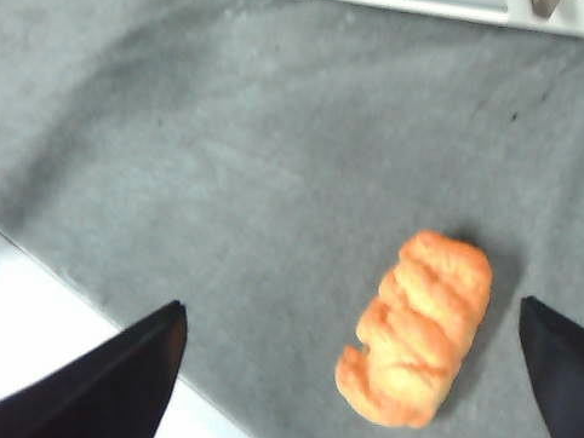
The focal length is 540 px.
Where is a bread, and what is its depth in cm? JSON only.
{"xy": [417, 327], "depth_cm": 28.2}
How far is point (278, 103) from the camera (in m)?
0.436
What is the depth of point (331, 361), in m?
0.335
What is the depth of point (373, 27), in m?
0.429
